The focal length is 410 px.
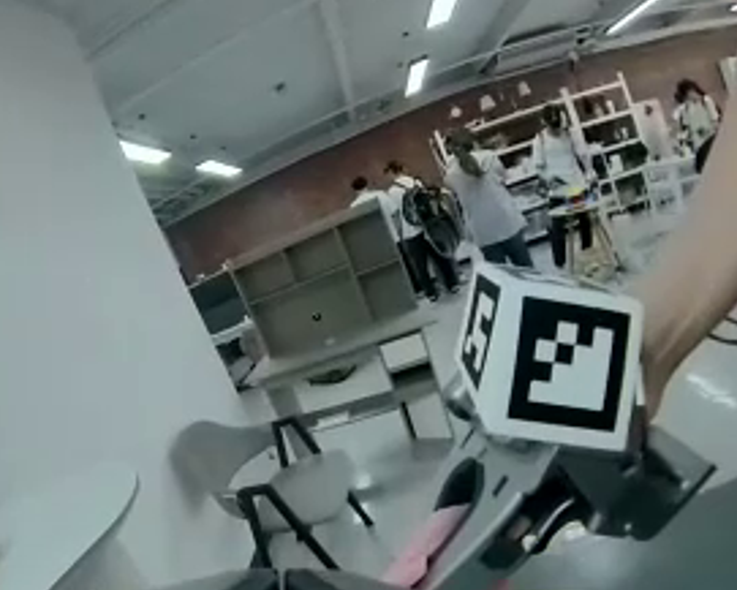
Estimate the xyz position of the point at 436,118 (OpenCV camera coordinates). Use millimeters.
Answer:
(905, -2247, 5255)

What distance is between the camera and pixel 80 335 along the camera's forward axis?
3.552ft

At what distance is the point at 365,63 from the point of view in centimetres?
430.6

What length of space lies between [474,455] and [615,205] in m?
6.492

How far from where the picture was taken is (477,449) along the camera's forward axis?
23.7 centimetres

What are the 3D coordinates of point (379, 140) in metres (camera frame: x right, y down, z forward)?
(0.176, -1.957, 5.212)

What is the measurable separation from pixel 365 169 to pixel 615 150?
348.0cm

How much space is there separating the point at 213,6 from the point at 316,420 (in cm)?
267.0

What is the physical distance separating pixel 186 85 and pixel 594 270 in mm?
3968

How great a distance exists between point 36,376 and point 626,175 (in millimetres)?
6705

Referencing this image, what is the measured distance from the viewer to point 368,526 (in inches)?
67.00

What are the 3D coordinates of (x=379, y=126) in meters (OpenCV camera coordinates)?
(0.183, -2.139, 5.216)

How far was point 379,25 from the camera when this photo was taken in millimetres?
3606

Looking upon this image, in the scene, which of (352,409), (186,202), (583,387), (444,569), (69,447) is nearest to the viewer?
(583,387)

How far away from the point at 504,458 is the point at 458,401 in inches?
1.63

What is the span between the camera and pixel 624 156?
551.6 centimetres

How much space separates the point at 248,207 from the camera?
5.108 metres

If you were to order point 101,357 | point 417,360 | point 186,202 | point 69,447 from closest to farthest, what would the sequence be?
point 69,447 → point 101,357 → point 417,360 → point 186,202

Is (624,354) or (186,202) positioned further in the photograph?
(186,202)

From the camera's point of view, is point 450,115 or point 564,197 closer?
point 564,197

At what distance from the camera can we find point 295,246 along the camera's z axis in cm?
218.7

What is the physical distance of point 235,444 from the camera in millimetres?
1499

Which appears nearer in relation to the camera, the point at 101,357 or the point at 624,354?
the point at 624,354
